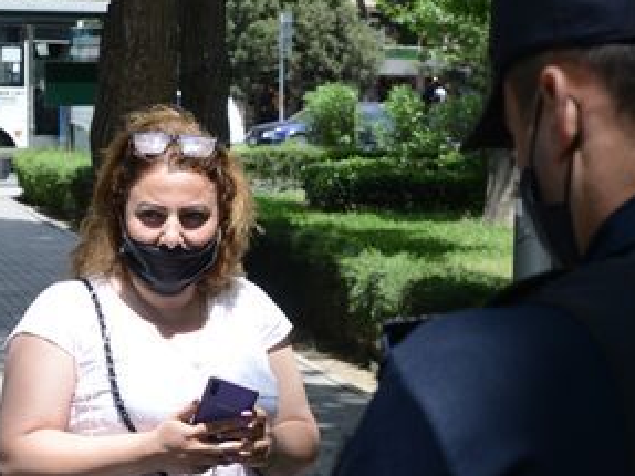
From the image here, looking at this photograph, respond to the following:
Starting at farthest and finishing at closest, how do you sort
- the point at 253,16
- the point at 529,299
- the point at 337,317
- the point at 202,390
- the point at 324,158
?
the point at 253,16 → the point at 324,158 → the point at 337,317 → the point at 202,390 → the point at 529,299

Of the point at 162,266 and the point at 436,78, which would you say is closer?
the point at 162,266

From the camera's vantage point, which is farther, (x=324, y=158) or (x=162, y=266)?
(x=324, y=158)

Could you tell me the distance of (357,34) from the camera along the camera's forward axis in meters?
59.6

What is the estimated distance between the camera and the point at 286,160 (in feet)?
110

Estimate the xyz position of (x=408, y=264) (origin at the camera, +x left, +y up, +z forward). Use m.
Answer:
(-0.61, -0.18, 13.34)

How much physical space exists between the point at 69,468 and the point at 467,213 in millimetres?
20616

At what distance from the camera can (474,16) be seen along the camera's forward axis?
2714cm

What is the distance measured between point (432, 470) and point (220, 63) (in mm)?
14352

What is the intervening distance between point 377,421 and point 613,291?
233mm

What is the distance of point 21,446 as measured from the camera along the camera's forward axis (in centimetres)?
371

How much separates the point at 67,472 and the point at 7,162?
1182 inches

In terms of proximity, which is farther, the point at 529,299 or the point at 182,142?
the point at 182,142

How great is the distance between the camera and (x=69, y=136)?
3423 centimetres

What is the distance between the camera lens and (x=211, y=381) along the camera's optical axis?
3571 millimetres

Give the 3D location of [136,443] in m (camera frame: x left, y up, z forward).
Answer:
(0.34, -0.38, 3.64)

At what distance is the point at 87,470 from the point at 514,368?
211 centimetres

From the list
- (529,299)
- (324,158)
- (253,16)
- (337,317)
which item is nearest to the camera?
(529,299)

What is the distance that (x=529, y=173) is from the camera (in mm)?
1867

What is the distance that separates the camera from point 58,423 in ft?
12.3

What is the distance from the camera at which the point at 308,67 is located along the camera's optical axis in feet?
196

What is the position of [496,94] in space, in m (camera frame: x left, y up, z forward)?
(-0.17, 0.14, 1.91)

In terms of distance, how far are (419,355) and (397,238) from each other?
15319 mm
